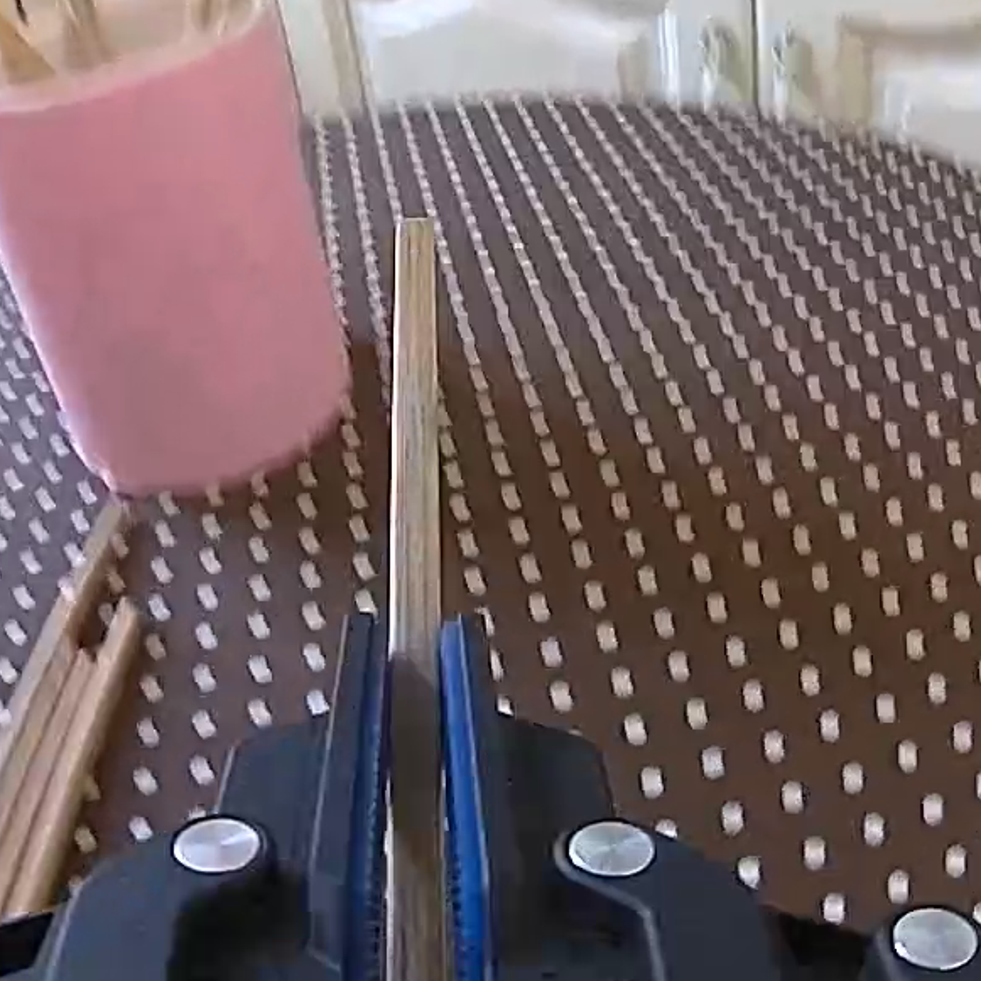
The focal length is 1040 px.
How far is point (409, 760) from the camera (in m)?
0.118
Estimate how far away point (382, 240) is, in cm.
35.5
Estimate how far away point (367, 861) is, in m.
0.079
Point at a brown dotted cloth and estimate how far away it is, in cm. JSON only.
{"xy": [927, 552], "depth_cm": 20.8}
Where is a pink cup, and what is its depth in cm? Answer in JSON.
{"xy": [139, 186], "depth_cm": 21.9}
